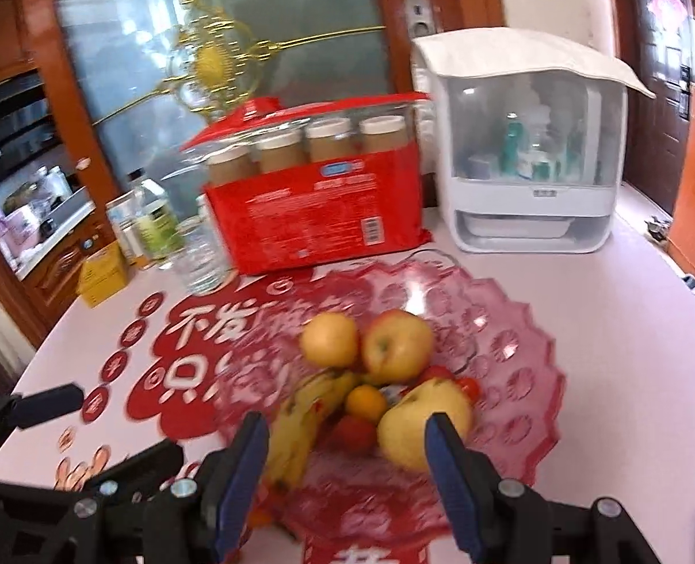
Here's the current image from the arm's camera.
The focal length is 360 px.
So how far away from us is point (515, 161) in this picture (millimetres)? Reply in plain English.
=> I'd estimate 385 mm.
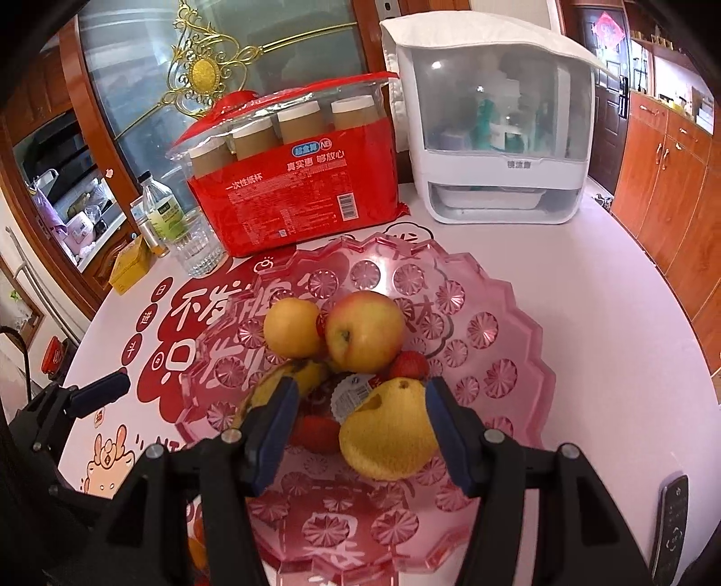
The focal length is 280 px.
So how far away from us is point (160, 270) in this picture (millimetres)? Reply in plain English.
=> I'd estimate 476 mm.
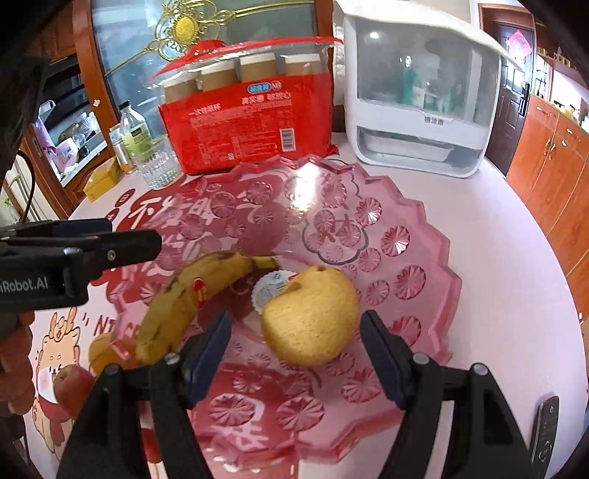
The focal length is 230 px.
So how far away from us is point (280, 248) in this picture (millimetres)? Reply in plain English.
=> I'd estimate 246 mm.
